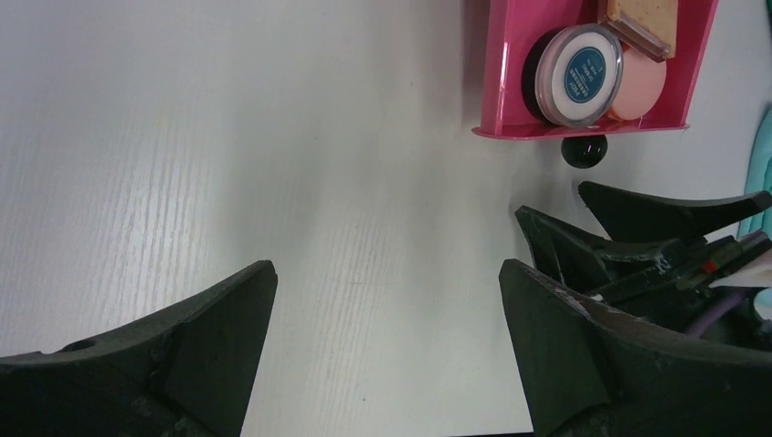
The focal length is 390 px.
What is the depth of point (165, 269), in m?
0.234
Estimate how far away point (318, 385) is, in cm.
27.5
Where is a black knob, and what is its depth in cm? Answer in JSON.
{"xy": [583, 149], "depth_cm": 27.1}
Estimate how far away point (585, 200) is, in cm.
32.8
